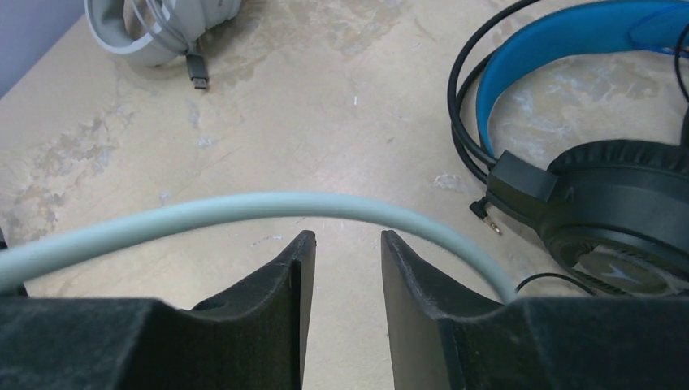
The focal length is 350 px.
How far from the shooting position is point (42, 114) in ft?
1.47

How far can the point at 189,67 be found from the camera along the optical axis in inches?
14.69

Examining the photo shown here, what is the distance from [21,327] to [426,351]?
0.05m

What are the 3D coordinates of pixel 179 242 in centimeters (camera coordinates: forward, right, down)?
(33.2, -16.2, 3.9)

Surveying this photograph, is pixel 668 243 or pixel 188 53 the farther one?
pixel 188 53

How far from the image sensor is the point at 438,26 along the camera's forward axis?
1.043 ft

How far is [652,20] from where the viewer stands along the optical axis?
0.23 meters

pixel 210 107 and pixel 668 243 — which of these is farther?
pixel 210 107

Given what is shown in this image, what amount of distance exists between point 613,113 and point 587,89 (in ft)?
0.09

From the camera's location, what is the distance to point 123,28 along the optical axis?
40.5 centimetres

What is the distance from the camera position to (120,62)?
43.4 cm

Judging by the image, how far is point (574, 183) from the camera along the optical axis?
0.18 metres

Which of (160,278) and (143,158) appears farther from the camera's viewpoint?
(143,158)

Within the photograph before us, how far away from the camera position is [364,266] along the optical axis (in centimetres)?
27.7

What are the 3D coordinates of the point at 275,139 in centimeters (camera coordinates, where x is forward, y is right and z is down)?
(33.4, -7.1, -5.8)

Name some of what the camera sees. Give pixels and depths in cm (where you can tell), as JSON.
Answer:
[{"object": "white-grey headset", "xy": [157, 28], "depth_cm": 34.6}, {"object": "mint-green cable", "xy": [244, 207]}, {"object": "blue headband", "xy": [569, 32], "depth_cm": 24.9}]

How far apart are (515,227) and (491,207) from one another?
2.1cm

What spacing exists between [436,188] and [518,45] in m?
0.12
